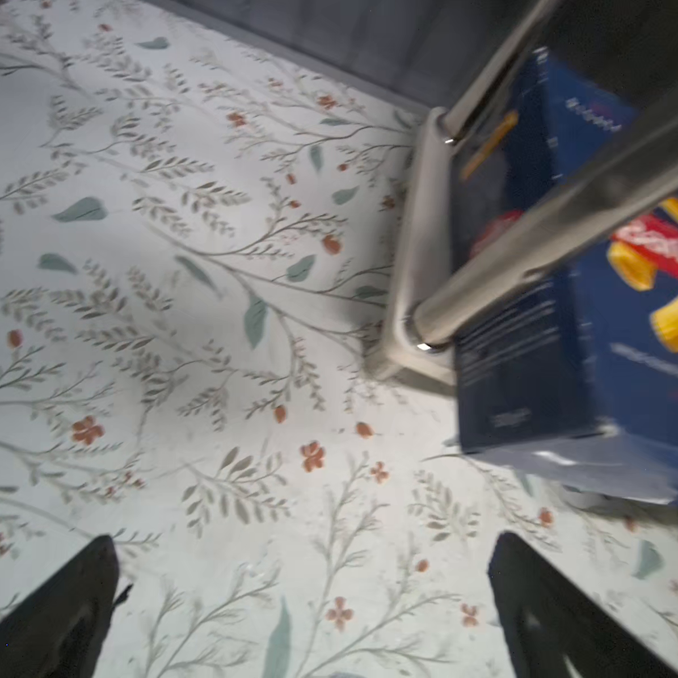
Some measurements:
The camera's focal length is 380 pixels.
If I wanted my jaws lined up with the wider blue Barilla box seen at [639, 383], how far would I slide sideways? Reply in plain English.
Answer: The off-center distance of the wider blue Barilla box seen at [639, 383] from the gripper centerline is 0.122m right.
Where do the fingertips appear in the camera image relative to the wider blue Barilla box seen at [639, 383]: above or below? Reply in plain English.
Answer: The fingertips appear below the wider blue Barilla box seen at [639, 383] in the camera image.
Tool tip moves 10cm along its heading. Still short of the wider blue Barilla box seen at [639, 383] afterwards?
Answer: No.
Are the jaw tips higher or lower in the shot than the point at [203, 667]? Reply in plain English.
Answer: In the shot, the jaw tips appear higher than the point at [203, 667].
